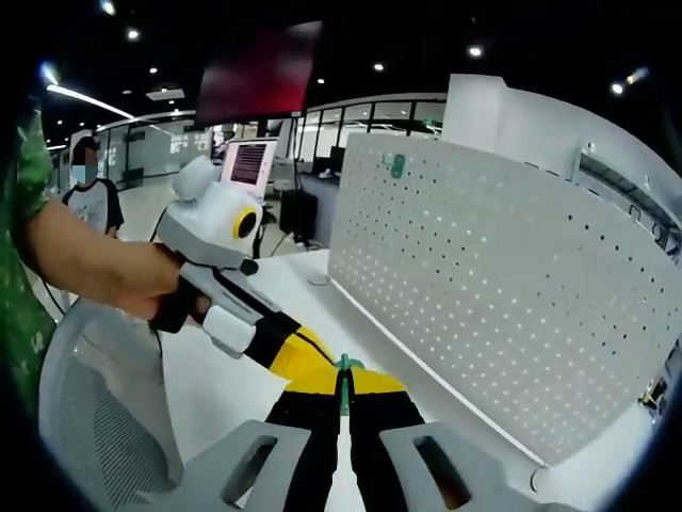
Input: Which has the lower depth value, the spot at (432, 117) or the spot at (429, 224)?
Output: The spot at (429, 224).
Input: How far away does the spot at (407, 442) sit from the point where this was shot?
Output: 4.7 centimetres.
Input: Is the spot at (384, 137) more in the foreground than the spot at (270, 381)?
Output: Nope.
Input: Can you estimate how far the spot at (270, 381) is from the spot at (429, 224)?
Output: 34.8 centimetres.
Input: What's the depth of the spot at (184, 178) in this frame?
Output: 12.3 centimetres.
